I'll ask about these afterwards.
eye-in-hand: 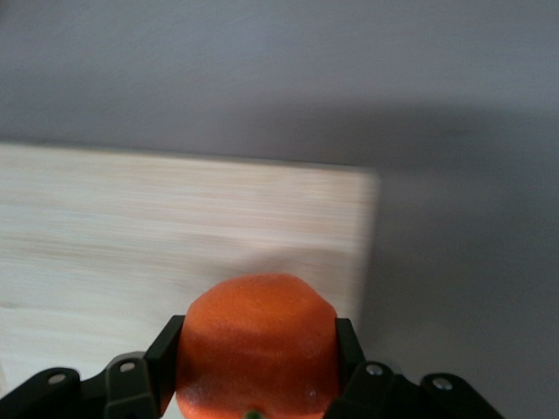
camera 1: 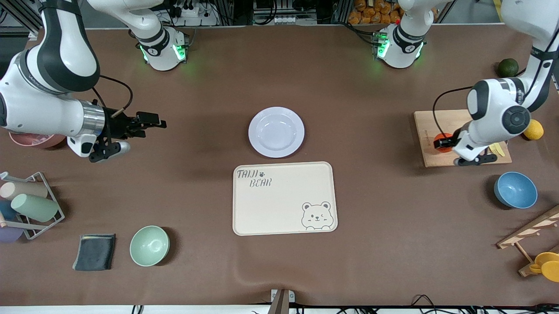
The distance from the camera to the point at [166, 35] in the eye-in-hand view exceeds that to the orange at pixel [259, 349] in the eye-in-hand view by 5.2 centimeters.
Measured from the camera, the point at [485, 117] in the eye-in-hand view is 17.4 centimeters away.
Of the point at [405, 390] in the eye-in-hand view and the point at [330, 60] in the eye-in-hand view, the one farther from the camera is the point at [330, 60] in the eye-in-hand view.
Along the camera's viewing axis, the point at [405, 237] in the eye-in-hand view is 19.9 centimeters out.
